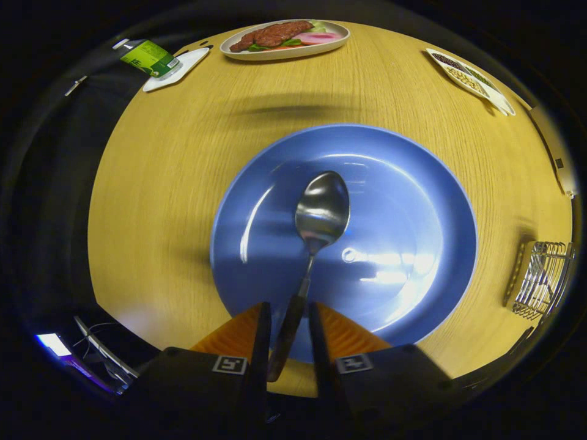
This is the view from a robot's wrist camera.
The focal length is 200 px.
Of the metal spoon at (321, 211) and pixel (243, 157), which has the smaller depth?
metal spoon at (321, 211)
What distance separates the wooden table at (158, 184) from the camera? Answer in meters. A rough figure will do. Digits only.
0.20
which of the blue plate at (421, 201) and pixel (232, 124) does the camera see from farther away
pixel (232, 124)
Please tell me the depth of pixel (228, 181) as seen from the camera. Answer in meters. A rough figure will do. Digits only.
0.18
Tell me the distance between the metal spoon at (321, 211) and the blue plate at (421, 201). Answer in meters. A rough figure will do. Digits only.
0.09
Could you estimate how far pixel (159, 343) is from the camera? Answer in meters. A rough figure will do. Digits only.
0.19
